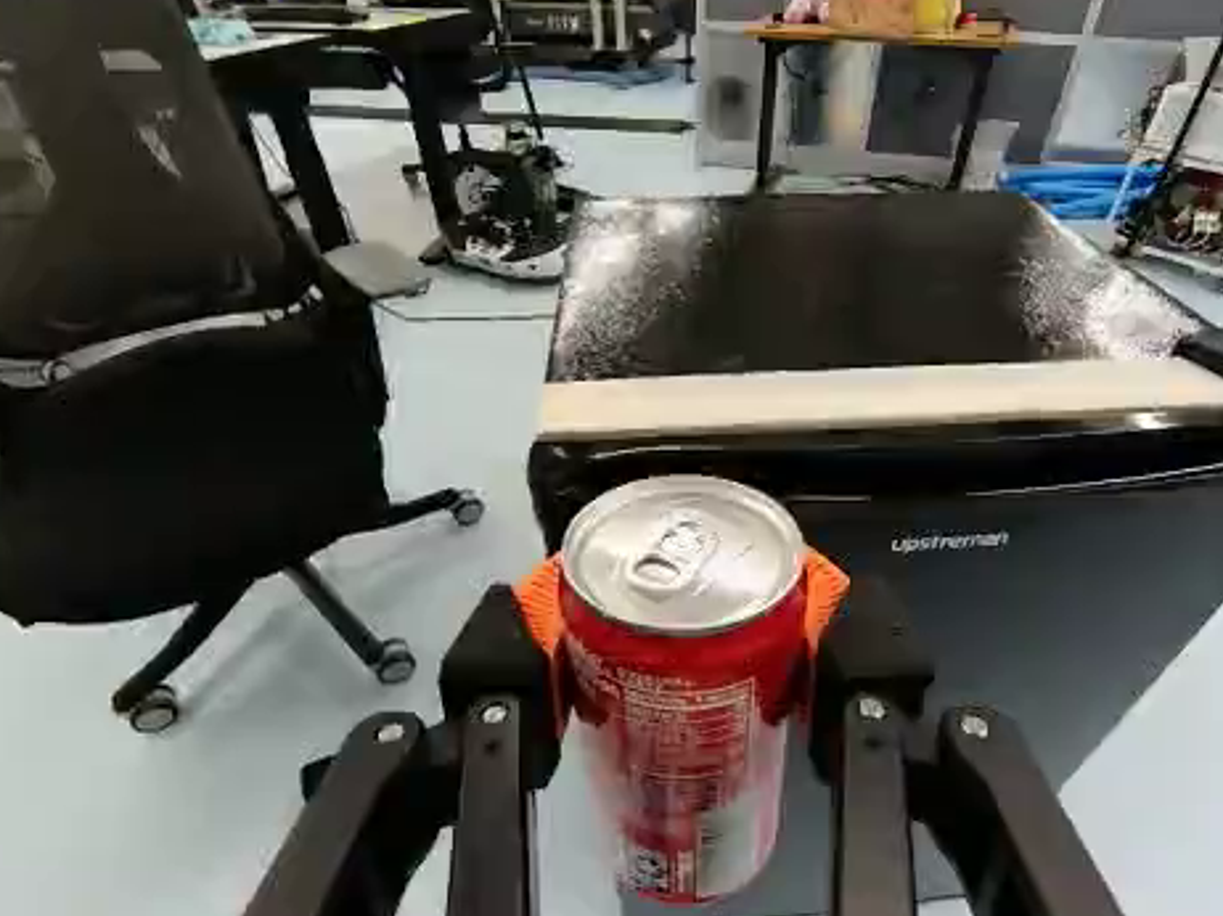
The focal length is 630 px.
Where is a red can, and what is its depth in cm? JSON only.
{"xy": [679, 755], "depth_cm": 13.8}
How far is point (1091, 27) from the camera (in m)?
2.625
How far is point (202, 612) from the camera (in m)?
1.048
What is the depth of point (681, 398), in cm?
36.7
